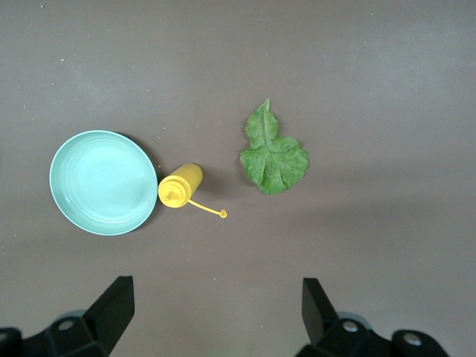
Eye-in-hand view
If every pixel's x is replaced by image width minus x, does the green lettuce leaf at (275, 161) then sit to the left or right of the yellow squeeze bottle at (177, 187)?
left
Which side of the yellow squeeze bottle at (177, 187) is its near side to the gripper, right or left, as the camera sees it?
right
